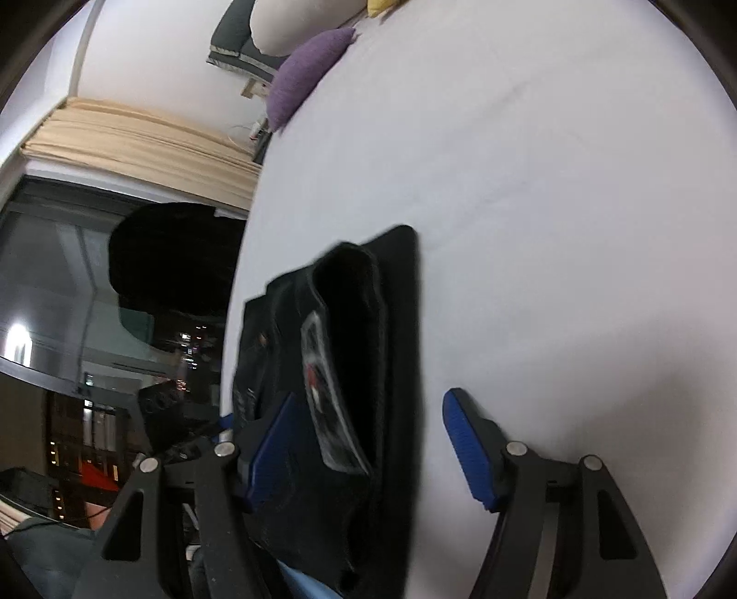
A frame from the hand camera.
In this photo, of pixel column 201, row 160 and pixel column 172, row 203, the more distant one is pixel column 201, row 160.
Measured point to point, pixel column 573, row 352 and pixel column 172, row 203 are 155.7 cm apart.
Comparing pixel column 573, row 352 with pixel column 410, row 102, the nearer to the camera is pixel column 573, row 352.
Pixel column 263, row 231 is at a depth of 46.3 cm.
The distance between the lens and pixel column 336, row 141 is 31.0 cm.
